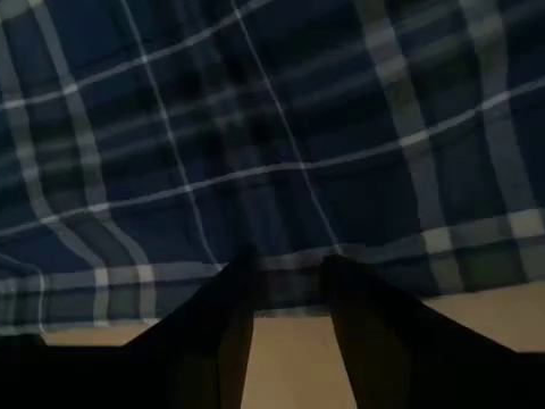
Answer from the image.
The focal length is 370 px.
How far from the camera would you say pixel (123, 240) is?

4.8 inches.

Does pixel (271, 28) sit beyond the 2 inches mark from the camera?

Yes.

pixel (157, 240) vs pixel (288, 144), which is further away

Pixel (157, 240).

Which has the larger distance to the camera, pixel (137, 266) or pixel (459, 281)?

Pixel (137, 266).

